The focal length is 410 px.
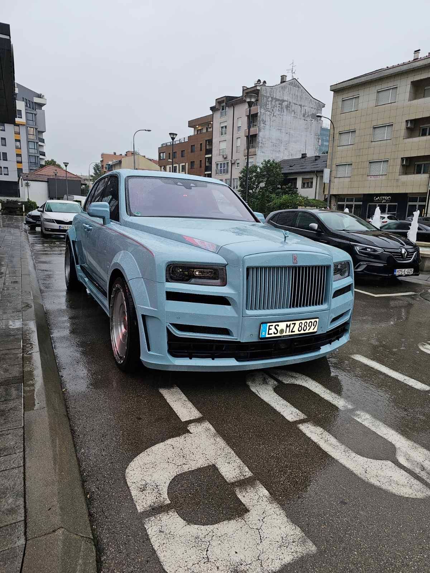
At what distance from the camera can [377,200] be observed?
36.8m

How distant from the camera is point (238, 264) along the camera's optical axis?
3.00 metres

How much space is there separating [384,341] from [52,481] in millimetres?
4090

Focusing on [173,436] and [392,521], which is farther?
[173,436]

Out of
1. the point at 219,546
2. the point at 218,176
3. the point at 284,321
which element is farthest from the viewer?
the point at 218,176

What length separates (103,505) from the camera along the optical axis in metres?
2.06

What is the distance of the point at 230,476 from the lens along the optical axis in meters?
2.32

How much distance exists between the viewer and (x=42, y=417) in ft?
8.71

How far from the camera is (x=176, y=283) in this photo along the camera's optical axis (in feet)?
9.87

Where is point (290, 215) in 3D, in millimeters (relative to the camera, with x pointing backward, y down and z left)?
(-10070, -1725, -1848)

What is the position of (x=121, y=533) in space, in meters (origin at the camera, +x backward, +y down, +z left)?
(-1.88, 1.13, 0.43)

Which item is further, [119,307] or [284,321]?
[119,307]

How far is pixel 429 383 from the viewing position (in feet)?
12.3

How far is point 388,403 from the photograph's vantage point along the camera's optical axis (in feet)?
10.9

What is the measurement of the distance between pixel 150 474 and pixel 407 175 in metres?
37.1

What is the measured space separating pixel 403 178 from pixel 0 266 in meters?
33.9

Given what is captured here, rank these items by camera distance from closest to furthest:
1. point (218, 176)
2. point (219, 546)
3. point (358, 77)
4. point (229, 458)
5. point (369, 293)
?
1. point (219, 546)
2. point (229, 458)
3. point (369, 293)
4. point (358, 77)
5. point (218, 176)

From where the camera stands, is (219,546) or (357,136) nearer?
(219,546)

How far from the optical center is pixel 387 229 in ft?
61.2

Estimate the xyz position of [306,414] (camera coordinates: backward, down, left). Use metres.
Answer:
(-3.09, 0.96, -0.68)

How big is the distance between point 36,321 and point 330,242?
6.25m

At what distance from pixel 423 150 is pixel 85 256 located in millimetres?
34708

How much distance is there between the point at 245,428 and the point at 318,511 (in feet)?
2.83
